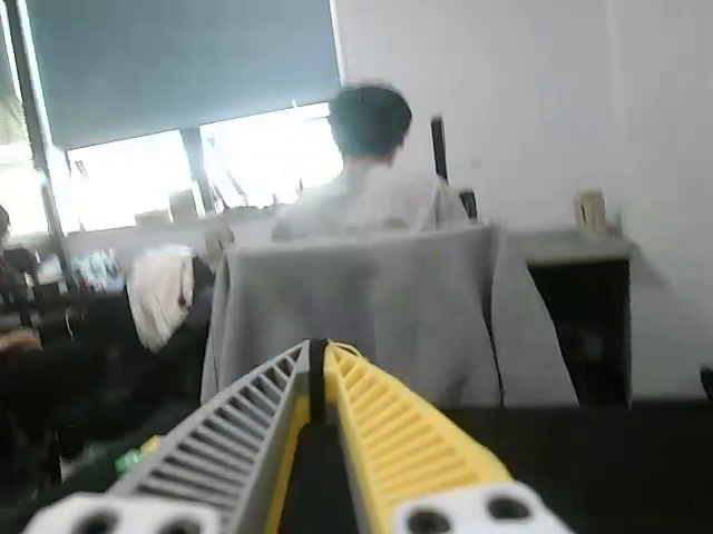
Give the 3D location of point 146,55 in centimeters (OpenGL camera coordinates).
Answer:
(-98.9, 103.0, -254.6)

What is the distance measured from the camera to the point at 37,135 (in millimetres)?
2700

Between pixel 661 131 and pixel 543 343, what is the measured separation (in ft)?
4.266

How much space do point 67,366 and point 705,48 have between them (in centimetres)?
214.1

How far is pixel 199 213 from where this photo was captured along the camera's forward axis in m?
2.651

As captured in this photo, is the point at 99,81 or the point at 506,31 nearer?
the point at 506,31

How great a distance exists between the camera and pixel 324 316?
0.677 m

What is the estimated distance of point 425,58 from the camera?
2072 mm

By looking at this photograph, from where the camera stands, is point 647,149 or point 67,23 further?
point 67,23

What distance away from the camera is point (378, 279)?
2.173 feet

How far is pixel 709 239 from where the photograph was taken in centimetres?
148.3

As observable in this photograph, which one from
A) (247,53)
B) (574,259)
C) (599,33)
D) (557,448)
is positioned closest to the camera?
(557,448)

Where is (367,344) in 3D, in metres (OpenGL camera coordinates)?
(0.030, -0.111, -0.670)

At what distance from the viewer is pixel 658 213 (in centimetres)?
165.8

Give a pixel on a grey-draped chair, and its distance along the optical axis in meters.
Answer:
(357, 299), 0.670 meters

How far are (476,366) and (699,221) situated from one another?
4.068 feet

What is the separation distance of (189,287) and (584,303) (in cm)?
123.2

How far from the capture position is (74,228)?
9.126ft
